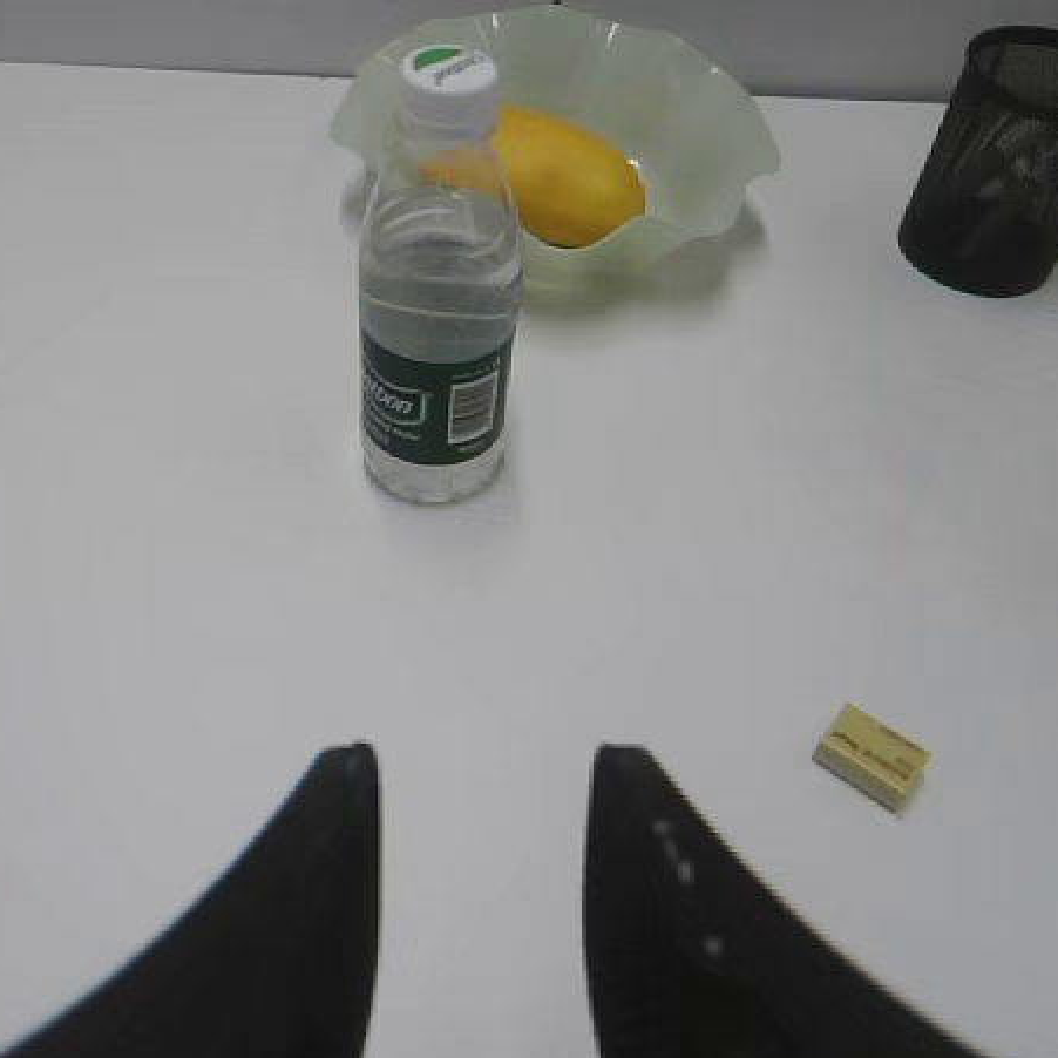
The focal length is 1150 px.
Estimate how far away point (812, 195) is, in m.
0.64
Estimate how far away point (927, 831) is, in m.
0.38
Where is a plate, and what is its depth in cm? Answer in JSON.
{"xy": [714, 165], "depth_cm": 60.4}
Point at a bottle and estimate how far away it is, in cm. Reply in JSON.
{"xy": [439, 329], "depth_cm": 40.1}
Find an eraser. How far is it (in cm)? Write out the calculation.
Pixel: (871, 756)
Endpoints: (855, 787), (891, 729)
Size in the image = sqrt((891 - 855)^2 + (787 - 729)^2) = 68 px
Real size: about 2.4 cm
Depth = focal length * real size / size in the image = 1150 * 2.4 / 68 = 40.6 cm
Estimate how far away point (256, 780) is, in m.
0.38
